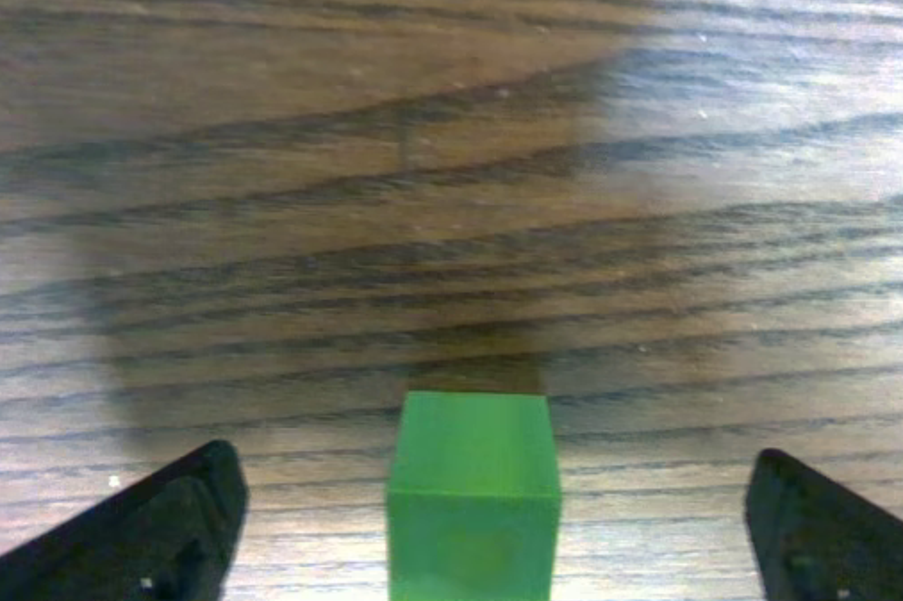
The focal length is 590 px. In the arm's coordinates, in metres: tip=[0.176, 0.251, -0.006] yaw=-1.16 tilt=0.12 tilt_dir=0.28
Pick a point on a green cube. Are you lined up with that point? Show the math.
Green cube: pixel (472, 489)
Where the gripper would land: (493, 478)
Offset right in the image: about -0.003 m
Offset up in the image: about 0.008 m
Image right, in the arm's axes = (cos(yaw), sin(yaw)) = (cos(-1.16), sin(-1.16)) = (0.399, -0.917)
Image up, in the arm's axes = (-sin(yaw), cos(yaw)) = (0.917, 0.399)
Move = offset right * image right + offset up * image up = -0.003 * (0.399, -0.917) + 0.008 * (0.917, 0.399) = (0.006, 0.006) m
Target = tip + move = (0.176, 0.251) + (0.006, 0.006) = (0.182, 0.257) m
Distance to move = sqrt(0.006^2 + 0.006^2) = 0.008 m
Lined up (within 0.02 m)? 0.008 < 0.02, so yes
